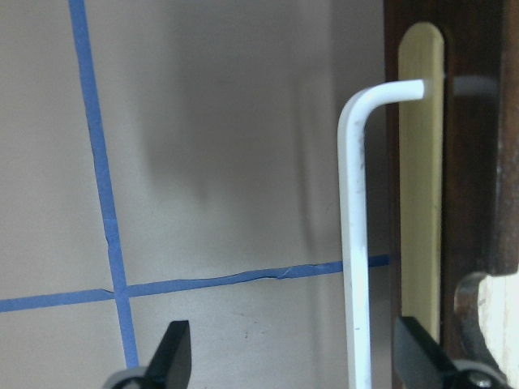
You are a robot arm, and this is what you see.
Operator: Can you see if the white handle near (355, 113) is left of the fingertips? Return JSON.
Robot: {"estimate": false}
